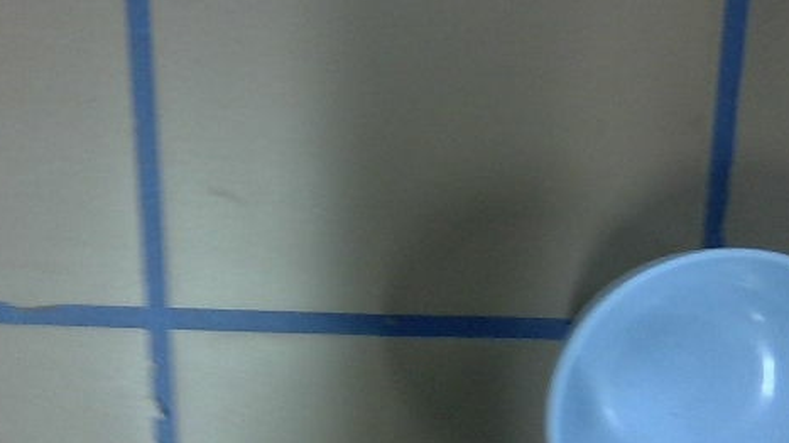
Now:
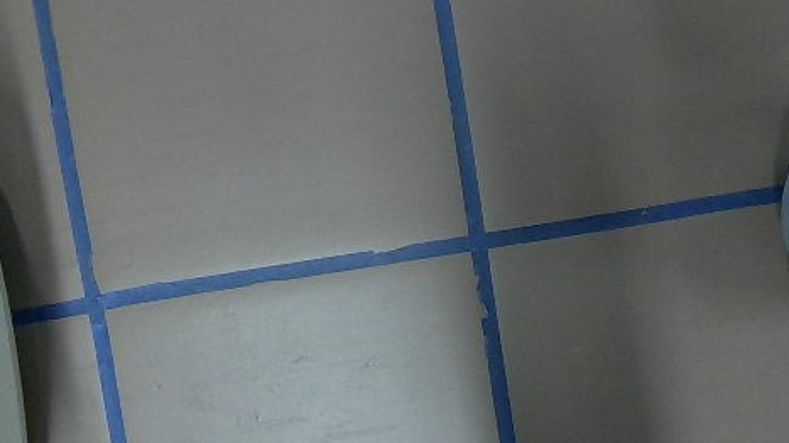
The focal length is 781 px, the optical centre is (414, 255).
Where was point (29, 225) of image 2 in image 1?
out of view
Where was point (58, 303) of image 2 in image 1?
out of view
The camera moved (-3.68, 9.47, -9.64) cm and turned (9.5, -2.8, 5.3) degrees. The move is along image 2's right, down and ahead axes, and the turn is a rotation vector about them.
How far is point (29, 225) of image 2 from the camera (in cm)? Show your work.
Match in image 1: out of view, so can't triangulate
Depth ≈ 48.6 cm
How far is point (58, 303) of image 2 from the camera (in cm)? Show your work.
Match in image 1: out of view, so can't triangulate
Depth ≈ 48.8 cm
